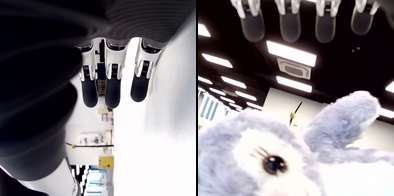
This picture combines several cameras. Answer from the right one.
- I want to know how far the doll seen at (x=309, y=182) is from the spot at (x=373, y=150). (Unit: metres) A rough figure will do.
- about 0.09 metres
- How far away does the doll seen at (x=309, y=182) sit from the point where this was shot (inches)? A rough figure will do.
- about 5 inches
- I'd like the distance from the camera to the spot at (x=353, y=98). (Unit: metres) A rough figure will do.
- about 0.21 metres
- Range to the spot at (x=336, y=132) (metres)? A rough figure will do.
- about 0.19 metres
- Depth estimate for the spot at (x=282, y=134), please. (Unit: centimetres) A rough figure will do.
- about 16 centimetres
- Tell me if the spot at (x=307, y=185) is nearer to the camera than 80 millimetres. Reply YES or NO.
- NO
